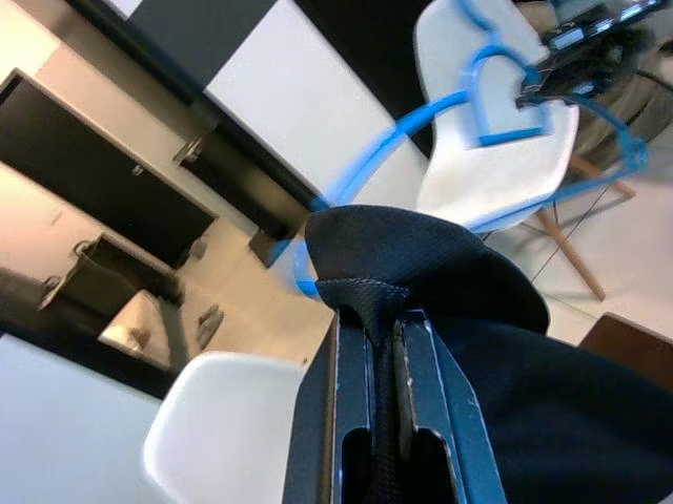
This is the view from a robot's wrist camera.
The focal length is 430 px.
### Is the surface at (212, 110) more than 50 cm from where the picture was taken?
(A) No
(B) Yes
B

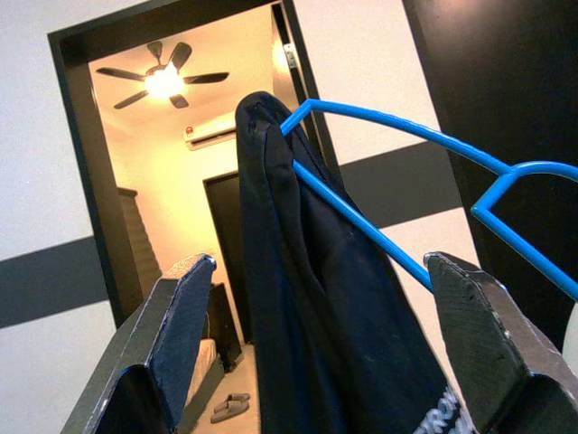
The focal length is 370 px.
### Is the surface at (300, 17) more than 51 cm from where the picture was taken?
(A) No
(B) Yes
B

